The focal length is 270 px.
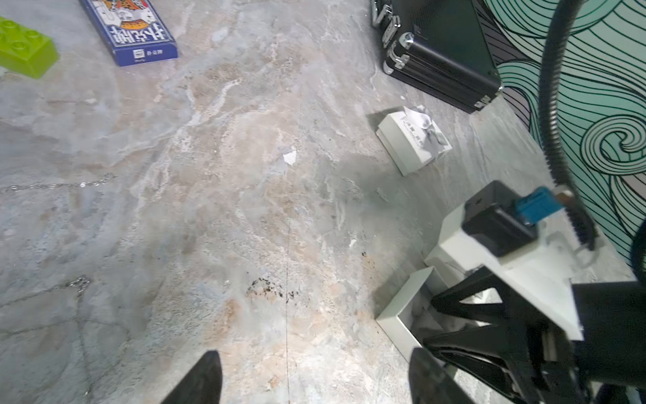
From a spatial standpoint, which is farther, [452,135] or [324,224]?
[452,135]

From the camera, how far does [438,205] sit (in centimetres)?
36.7

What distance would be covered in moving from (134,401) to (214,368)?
142 mm

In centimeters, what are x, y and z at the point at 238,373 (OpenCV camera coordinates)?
(-6.4, 12.1, 19.8)

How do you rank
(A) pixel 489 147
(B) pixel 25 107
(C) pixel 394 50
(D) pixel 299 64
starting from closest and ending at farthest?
(B) pixel 25 107 < (D) pixel 299 64 < (C) pixel 394 50 < (A) pixel 489 147

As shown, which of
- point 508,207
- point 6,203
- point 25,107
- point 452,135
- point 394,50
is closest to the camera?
point 508,207

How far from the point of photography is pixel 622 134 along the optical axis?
526 mm

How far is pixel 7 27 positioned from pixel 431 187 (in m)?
0.455

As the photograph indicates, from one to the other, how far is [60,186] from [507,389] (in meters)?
0.375

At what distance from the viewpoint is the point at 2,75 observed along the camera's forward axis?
0.217 meters

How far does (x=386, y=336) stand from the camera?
258mm

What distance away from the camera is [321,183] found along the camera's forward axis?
30.3 centimetres

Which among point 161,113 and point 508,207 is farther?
point 161,113

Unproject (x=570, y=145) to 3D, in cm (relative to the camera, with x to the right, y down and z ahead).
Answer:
(52.7, -11.2, 58.5)

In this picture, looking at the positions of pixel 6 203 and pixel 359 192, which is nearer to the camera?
pixel 6 203

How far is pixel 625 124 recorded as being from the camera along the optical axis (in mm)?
519

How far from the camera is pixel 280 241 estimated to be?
0.255m

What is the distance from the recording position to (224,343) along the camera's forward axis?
202 millimetres

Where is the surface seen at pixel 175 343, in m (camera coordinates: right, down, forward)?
(-0.108, 0.097, 0.190)

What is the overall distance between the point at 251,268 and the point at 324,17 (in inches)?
16.12

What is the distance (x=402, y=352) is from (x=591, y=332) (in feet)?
0.451

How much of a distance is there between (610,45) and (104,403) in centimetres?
84.2

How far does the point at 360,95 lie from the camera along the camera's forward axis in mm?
399
